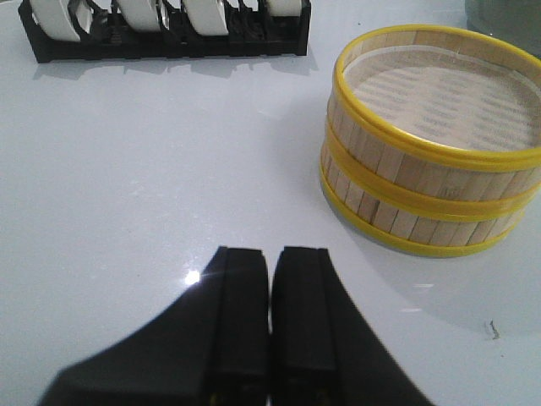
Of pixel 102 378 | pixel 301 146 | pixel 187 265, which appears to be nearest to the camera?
pixel 102 378

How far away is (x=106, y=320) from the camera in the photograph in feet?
1.127

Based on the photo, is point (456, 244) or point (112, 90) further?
point (112, 90)

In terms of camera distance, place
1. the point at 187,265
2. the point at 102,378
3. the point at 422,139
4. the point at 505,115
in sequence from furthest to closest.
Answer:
1. the point at 505,115
2. the point at 187,265
3. the point at 422,139
4. the point at 102,378

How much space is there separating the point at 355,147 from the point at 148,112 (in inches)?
11.62

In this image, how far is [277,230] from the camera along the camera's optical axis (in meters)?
0.417

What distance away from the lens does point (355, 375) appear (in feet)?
0.230

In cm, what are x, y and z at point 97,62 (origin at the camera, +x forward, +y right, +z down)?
(61.9, -25.7, -18.1)

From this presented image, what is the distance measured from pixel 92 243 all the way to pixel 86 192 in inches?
2.71

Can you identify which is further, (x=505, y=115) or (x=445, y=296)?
(x=505, y=115)

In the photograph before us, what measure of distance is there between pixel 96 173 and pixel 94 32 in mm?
279

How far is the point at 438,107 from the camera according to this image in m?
0.419

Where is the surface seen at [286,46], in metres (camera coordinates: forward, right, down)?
(0.648, 0.023, -0.214)

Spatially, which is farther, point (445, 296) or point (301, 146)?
point (301, 146)

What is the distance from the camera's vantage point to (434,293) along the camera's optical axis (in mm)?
375

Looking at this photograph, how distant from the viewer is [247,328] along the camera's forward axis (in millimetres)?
82

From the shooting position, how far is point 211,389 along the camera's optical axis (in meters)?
0.071

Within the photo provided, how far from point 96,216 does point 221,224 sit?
124 millimetres

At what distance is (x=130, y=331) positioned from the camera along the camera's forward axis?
13.30 inches

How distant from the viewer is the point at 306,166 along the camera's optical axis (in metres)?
0.485

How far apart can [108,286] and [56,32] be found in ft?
1.338

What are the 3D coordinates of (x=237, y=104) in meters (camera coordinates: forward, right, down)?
(0.565, -0.045, -0.109)

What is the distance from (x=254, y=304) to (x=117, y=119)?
49.1cm
